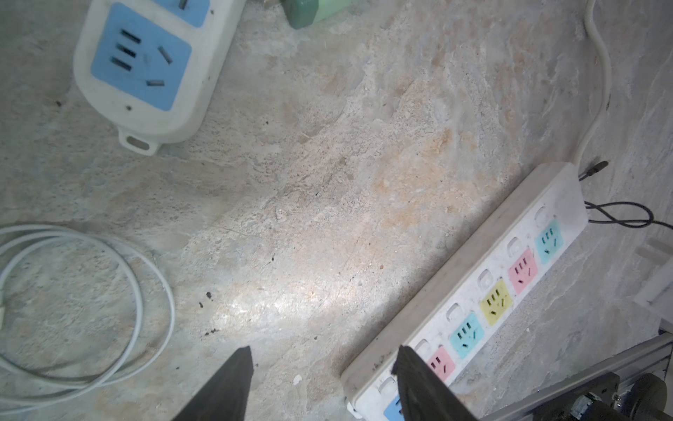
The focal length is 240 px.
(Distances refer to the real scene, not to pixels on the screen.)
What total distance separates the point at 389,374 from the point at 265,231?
15.2 centimetres

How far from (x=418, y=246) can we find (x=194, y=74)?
0.206 metres

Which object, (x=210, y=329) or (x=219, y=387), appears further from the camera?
(x=210, y=329)

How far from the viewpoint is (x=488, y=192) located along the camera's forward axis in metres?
0.239

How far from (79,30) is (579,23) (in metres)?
0.417

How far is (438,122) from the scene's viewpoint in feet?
0.673

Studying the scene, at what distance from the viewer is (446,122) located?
0.682ft

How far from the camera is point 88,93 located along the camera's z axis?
0.108 m

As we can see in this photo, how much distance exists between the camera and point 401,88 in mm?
189

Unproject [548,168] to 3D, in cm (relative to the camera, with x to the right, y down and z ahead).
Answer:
(22.6, -5.0, 24.0)

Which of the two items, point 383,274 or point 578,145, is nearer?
point 383,274

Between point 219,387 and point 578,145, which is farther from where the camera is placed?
point 578,145

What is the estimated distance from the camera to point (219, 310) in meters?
0.169

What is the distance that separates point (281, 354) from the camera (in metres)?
0.192

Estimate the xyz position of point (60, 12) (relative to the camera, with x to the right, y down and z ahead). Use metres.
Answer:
(-0.135, -0.099, 0.120)

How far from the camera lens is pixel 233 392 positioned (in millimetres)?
73

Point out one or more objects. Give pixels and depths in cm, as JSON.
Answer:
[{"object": "floor", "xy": [327, 182], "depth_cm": 18.1}]

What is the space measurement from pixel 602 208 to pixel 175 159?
1.594 ft
